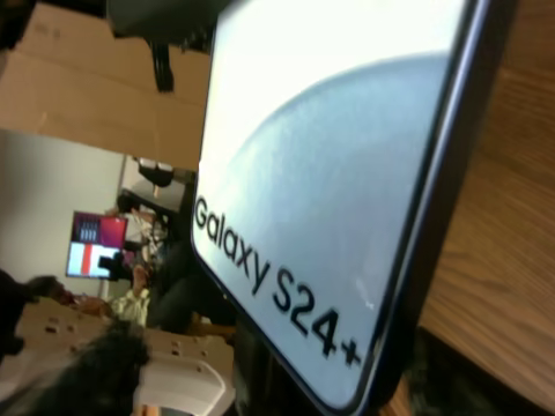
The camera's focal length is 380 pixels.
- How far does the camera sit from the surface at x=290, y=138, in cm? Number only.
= 7.2
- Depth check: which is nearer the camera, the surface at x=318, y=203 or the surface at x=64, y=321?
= surface at x=318, y=203
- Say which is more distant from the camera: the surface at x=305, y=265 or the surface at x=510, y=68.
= surface at x=510, y=68
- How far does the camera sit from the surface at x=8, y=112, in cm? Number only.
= 72.0
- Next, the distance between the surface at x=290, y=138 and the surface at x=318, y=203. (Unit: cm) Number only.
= 1.5
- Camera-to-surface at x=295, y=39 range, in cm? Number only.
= 7.1
